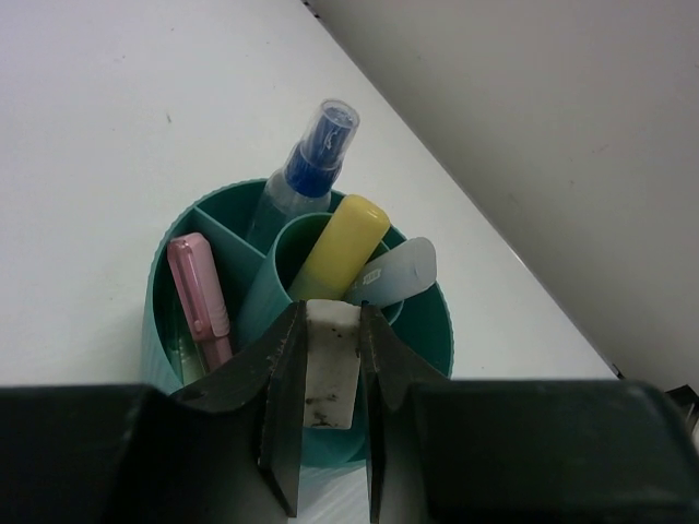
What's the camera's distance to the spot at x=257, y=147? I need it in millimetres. 380 millimeters
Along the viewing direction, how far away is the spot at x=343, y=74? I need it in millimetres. 519 millimeters
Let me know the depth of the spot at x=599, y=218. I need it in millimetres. 456 millimeters
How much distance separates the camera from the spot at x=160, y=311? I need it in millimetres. 180 millimeters
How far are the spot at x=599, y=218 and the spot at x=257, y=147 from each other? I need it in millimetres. 362 millimeters
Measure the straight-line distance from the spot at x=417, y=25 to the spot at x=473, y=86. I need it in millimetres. 115 millimeters
